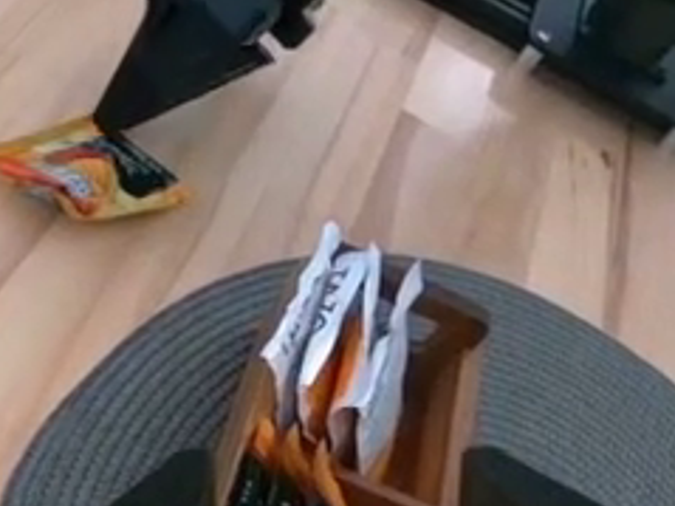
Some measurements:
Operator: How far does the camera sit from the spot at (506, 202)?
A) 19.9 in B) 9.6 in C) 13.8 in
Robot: A
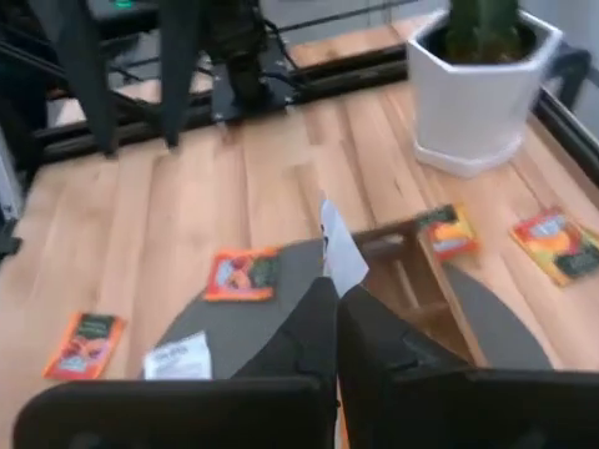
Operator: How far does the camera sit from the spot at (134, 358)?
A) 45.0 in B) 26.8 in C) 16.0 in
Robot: C
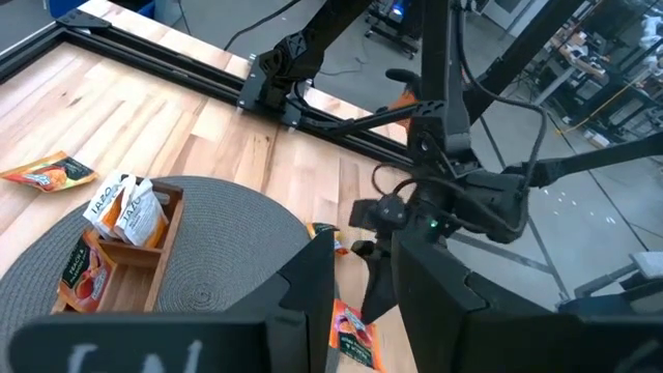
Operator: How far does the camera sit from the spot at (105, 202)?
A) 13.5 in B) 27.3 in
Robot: A
